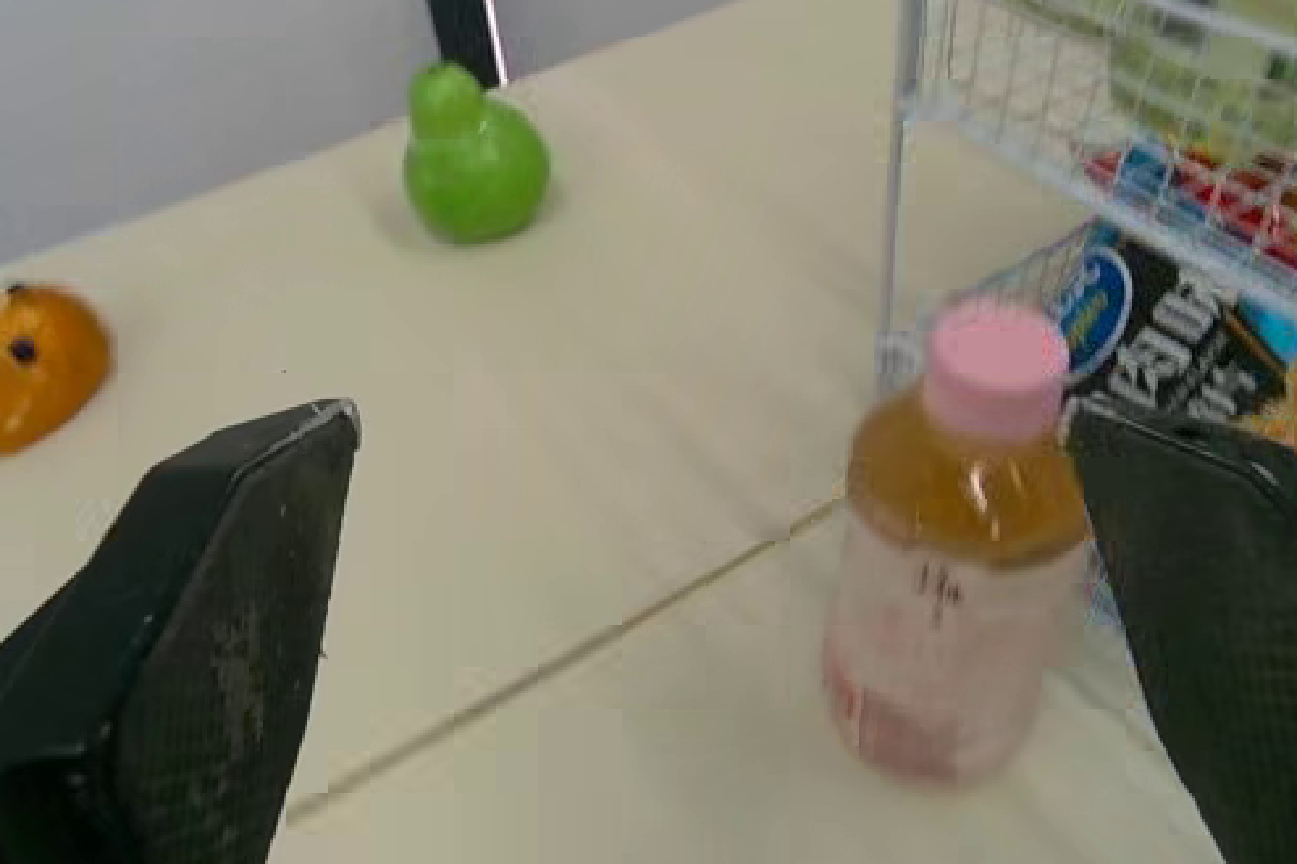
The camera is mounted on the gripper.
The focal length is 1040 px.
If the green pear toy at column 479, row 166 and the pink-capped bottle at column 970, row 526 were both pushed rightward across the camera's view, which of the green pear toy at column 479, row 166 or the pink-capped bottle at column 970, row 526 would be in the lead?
the pink-capped bottle
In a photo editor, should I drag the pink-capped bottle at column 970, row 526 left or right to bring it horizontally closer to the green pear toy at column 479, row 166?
left
